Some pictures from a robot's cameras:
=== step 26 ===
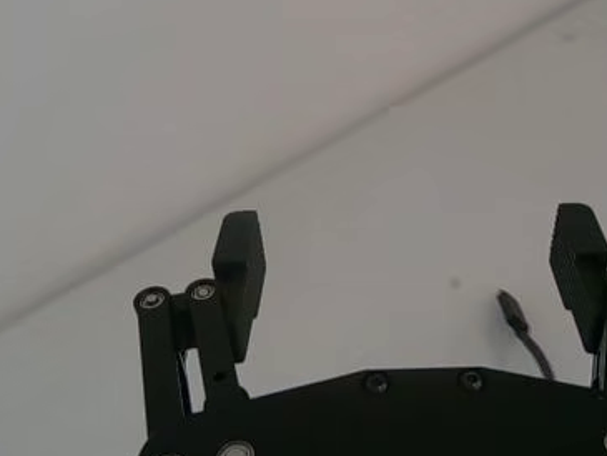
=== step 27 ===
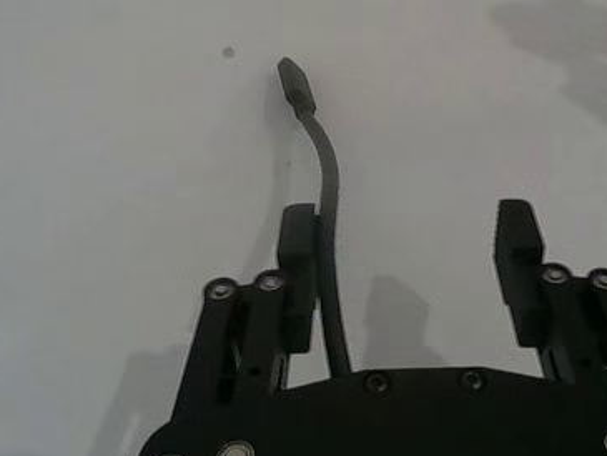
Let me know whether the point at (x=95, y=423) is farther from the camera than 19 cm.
Yes.

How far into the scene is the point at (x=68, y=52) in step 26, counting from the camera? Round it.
43 cm.

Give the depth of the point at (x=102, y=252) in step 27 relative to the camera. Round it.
29 cm.

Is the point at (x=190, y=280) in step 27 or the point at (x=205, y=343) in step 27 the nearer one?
The point at (x=205, y=343) in step 27.

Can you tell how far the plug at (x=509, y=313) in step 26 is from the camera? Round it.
38 cm.

